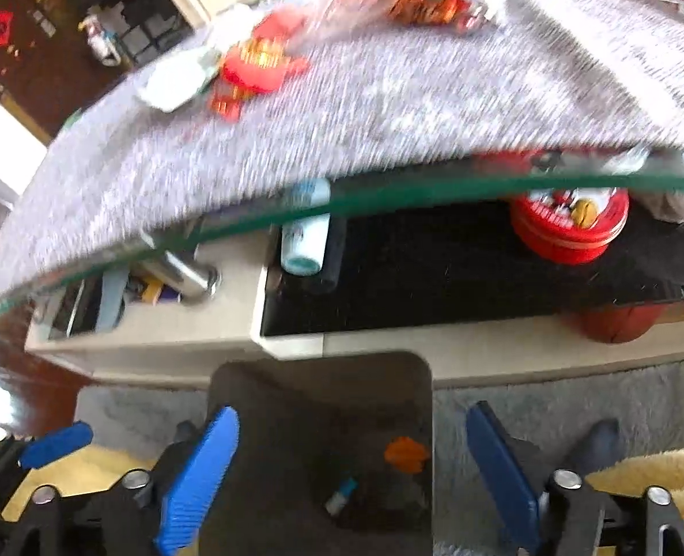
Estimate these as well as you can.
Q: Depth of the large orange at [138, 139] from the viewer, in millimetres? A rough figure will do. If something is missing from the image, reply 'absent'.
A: absent
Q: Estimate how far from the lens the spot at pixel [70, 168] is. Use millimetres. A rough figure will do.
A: In camera coordinates, the spot at pixel [70, 168] has a depth of 316 mm.
